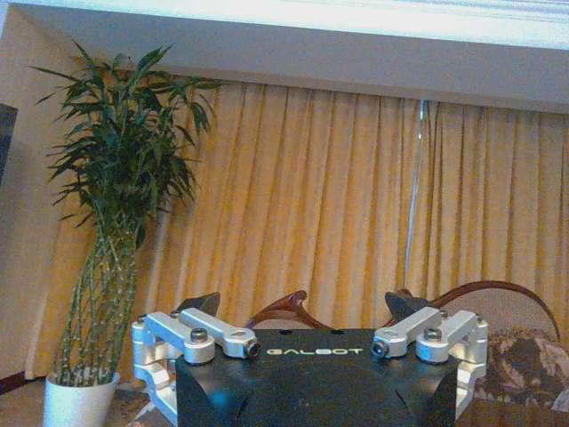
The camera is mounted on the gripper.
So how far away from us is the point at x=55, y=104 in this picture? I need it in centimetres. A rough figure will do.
The point at x=55, y=104 lies at roughly 235 cm from the camera.
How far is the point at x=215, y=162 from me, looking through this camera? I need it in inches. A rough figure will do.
From the lens, the point at x=215, y=162 is about 102 in away.
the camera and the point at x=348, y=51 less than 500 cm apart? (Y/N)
Y
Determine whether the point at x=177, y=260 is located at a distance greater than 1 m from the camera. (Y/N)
Y
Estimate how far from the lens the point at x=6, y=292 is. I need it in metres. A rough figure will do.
The z-distance from the camera to the point at x=6, y=292 is 2.17 m.
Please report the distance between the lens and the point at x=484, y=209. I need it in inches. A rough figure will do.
The estimated depth of the point at x=484, y=209 from the camera is 98 in.
